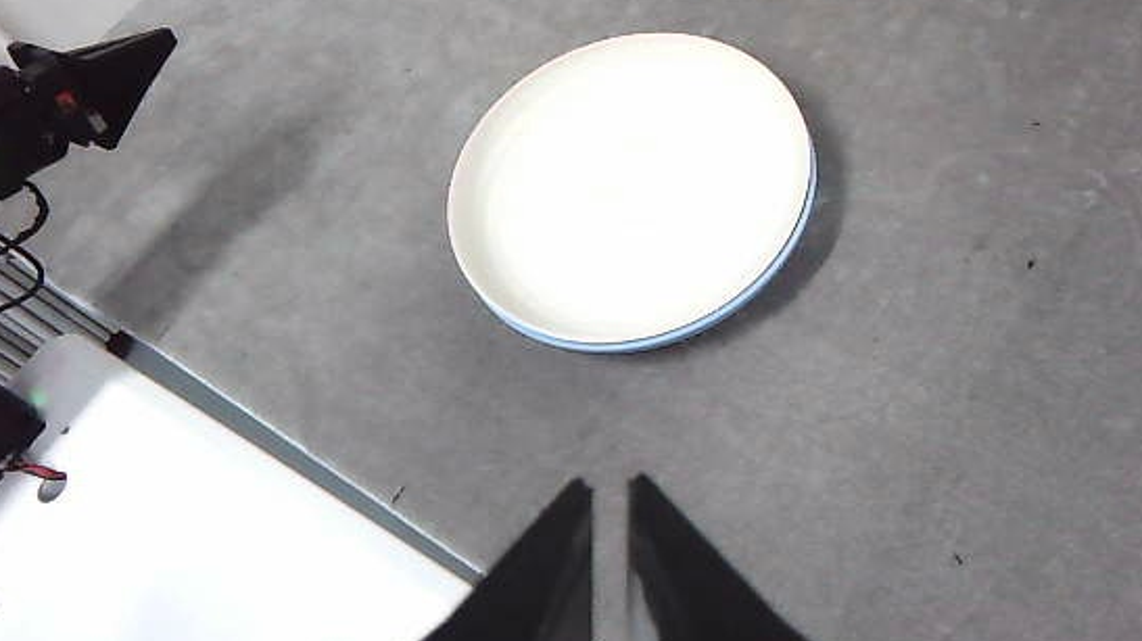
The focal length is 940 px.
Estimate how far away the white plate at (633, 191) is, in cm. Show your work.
Real span ≈ 19.9 cm
Opposite edges: (467, 274), (799, 108)
Span in pixels = sqrt((799 - 467)^2 + (274 - 108)^2) = 371 px
Distance from the camera = focal length * real span / span in pixels = 940 * 19.9 / 371 = 50.4 cm
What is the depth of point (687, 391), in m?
0.464
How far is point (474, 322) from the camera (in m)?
0.529
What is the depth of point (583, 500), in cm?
12.0
